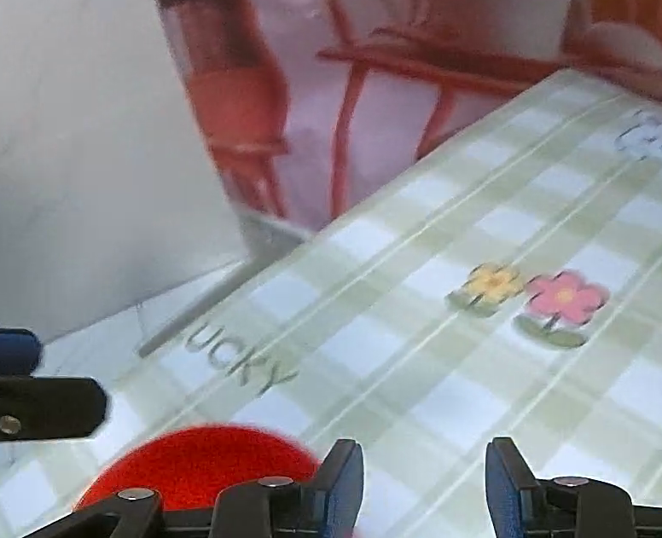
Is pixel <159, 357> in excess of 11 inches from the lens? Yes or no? Yes.
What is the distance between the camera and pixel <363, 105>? 30.2 inches.
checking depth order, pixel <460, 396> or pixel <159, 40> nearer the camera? Pixel <460, 396>.
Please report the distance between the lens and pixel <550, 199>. 15.9 inches.
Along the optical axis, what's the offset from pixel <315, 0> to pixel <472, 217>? -11.4 inches.
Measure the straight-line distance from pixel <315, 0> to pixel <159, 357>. 19.7 inches.
